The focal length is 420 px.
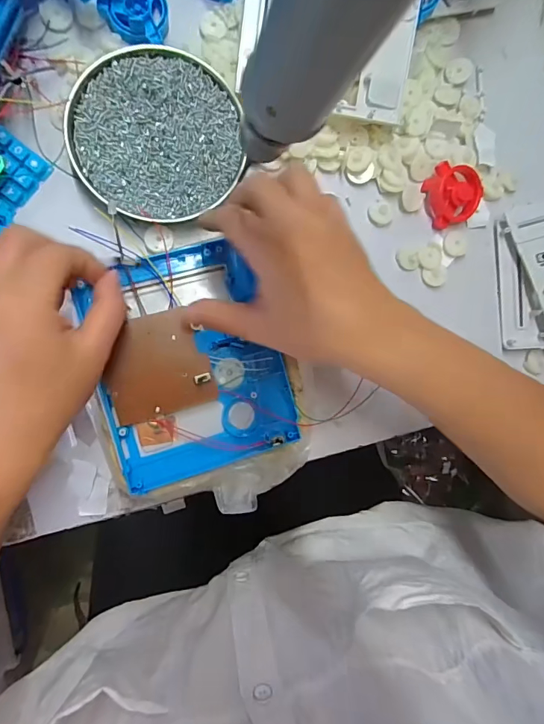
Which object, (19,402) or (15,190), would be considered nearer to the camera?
(19,402)

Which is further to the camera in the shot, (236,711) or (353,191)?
(353,191)

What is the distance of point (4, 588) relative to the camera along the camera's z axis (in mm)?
622

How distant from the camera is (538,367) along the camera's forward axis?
40.7 cm

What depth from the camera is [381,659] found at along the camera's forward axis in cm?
24.8

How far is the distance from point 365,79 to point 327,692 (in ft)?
1.439

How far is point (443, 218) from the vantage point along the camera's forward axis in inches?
14.88

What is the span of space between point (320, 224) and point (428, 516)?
31.9cm

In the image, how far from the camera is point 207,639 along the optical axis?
28.4 cm

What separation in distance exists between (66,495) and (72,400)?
0.432 feet

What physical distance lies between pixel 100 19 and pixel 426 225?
32.5 cm

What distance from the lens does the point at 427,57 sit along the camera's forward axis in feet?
1.255

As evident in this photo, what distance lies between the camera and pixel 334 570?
345mm

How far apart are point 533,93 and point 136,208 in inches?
16.15

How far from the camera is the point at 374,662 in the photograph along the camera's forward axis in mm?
247

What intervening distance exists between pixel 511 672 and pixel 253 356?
0.246 meters

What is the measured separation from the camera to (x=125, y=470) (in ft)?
0.992

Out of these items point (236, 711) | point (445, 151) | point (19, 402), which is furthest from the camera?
point (445, 151)

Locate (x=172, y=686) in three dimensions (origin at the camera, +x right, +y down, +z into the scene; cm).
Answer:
(-6.0, 19.4, 25.8)

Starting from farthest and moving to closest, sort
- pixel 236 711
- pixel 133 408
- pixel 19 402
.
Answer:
1. pixel 133 408
2. pixel 236 711
3. pixel 19 402

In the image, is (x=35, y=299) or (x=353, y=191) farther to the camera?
(x=353, y=191)

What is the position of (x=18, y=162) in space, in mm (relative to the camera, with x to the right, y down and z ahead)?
(-196, -155, 318)

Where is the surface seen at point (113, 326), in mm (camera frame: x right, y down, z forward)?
(-98, -22, 258)
